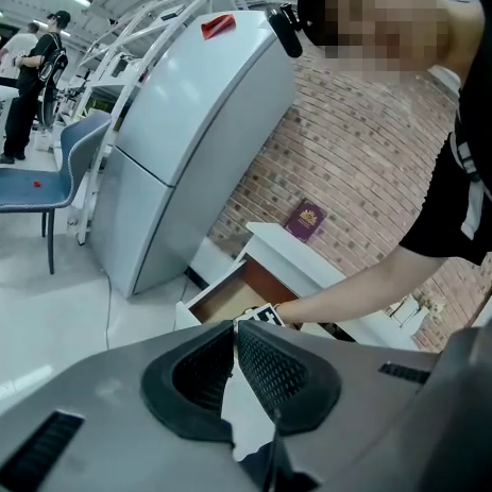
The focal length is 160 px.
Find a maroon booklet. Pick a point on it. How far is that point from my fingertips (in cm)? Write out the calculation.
Where the fingertips would meet: pixel (242, 316), depth ≈ 11.0 cm
Maroon booklet: pixel (307, 218), depth ≈ 85.4 cm
Forward = object depth - fingertip depth = 85.4 - 11.0 = 74.4 cm
Right of the fingertips ≈ 42.3 cm
Down from the fingertips ≈ -19.0 cm
Total distance = sqrt(forward^2 + right^2 + down^2) = sqrt(74.4^2 + 42.3^2 + (-19.0)^2) = 87.7 cm
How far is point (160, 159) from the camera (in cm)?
52.3
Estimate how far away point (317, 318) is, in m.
0.312
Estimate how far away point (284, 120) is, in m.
0.860
